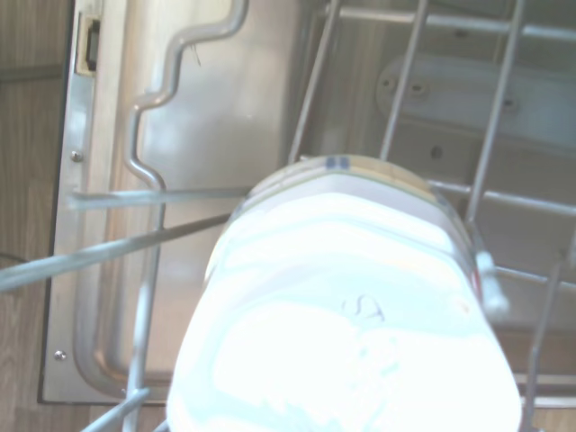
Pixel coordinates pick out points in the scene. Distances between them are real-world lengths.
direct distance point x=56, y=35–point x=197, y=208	62.8 centimetres.
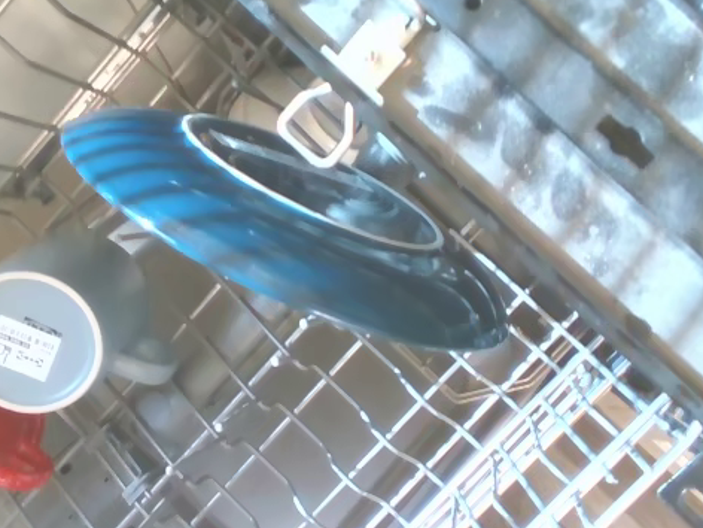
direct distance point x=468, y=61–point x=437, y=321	9.3 centimetres.
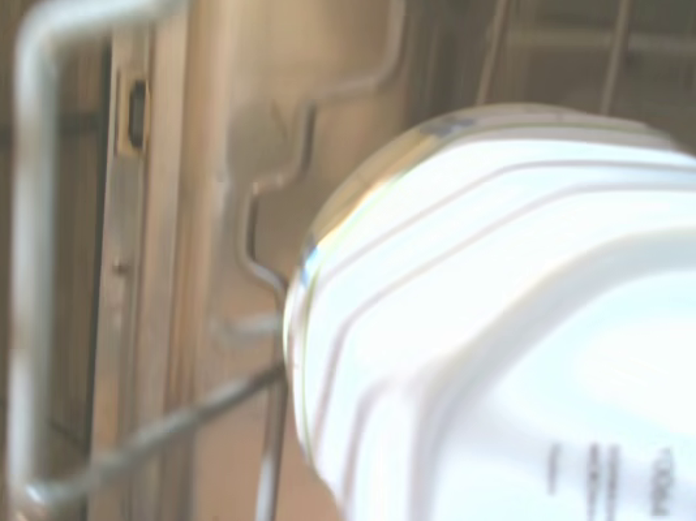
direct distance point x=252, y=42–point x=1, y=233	66.8 centimetres.
